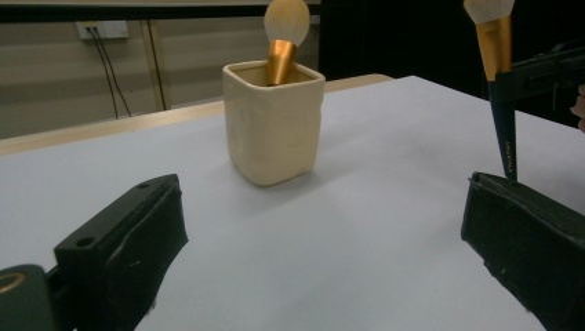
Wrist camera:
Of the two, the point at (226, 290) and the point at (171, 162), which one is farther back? The point at (171, 162)
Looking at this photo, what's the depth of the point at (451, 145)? 41.8 cm
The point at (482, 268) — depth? 24.1 cm
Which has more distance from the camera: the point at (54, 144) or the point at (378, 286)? The point at (54, 144)
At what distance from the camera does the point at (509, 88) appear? 23.0 cm
